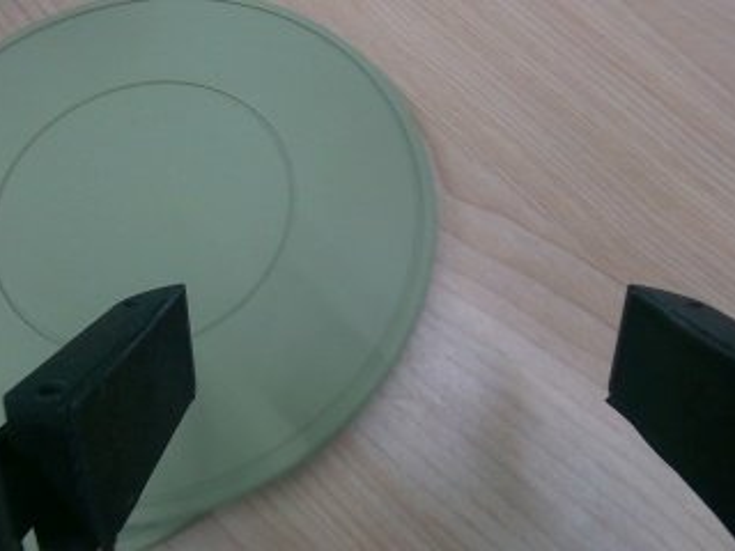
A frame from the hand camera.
> How far does the camera sit from the top plate @ 159,230? I need it in m.
0.142
> Give me the depth of point 540,235. I need it in m.
0.152
> Do you think point 623,363 or point 600,63 is closer to the camera?
point 623,363
> I need to know which of point 674,56 and point 1,230 is farther from the camera.
point 674,56
> Tell me the distance from the camera to point 336,127. I need it in m.
0.154
> How far does point 538,171 lie from the point of view of this shot? I need it in m.
0.159
> Checking: how far is the top plate @ 159,230 from point 600,63? I need it in m.
0.156
